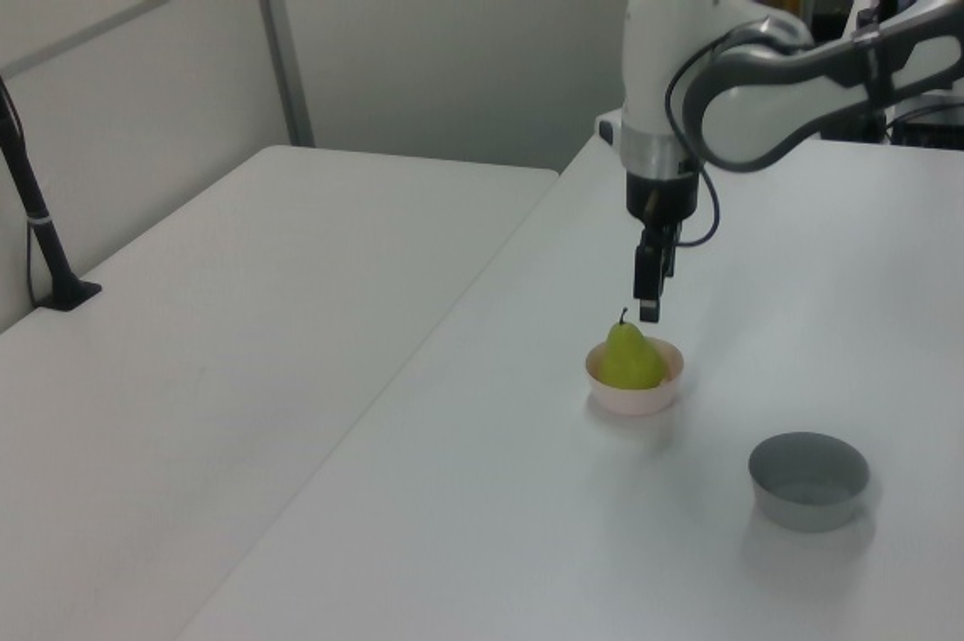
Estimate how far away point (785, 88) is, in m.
0.84
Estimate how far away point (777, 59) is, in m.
0.85
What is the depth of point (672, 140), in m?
0.99
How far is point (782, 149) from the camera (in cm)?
88.1
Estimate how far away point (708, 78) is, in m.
0.87
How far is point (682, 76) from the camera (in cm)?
94.6
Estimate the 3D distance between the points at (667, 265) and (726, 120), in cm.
23.8
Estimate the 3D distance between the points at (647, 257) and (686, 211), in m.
0.06
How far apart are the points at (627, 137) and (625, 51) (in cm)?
8.4
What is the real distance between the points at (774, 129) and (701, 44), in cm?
13.1
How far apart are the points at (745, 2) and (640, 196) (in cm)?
20.7
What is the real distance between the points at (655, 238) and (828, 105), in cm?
25.6
